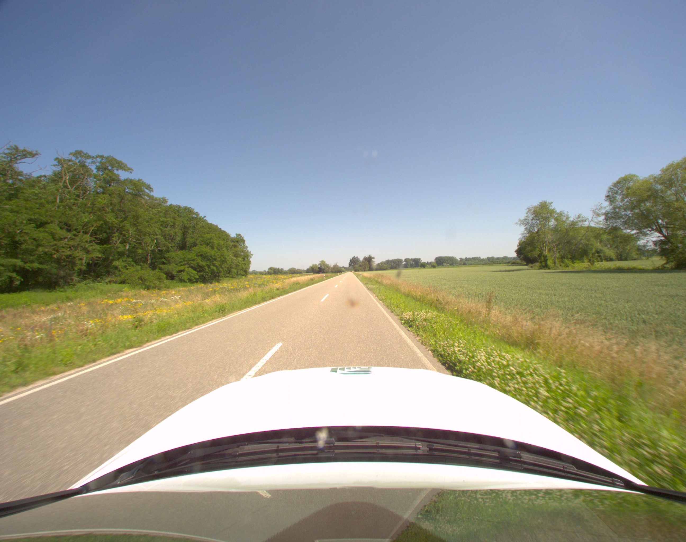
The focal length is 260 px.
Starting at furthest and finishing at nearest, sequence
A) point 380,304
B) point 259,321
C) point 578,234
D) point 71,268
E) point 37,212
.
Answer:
point 578,234 → point 71,268 → point 37,212 → point 380,304 → point 259,321

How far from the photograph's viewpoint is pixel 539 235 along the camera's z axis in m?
61.6

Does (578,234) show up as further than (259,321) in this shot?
Yes

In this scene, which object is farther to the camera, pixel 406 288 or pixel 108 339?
pixel 406 288

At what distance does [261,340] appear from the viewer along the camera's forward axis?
585 centimetres

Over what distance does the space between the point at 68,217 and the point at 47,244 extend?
522cm

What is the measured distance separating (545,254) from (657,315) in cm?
6824

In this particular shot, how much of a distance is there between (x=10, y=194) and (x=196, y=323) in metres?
44.3

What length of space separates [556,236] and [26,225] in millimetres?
101967

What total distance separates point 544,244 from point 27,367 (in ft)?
271

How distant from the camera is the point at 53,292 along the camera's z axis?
91.7ft

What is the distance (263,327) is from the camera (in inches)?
286

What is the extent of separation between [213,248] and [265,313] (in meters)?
53.8

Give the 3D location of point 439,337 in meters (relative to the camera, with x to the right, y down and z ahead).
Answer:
(1.93, 1.42, 5.40)

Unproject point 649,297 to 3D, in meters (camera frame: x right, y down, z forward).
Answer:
(15.60, 1.41, 13.27)

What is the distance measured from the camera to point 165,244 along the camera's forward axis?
48.4m

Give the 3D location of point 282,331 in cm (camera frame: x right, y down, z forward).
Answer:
(-169, 159, 666)

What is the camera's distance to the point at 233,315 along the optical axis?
9.68 m

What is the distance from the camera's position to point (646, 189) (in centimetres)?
3648

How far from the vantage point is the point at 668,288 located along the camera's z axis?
675 inches

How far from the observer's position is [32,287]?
97.6 feet

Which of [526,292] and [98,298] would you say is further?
[98,298]

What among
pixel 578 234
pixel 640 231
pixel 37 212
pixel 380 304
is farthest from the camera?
pixel 578 234
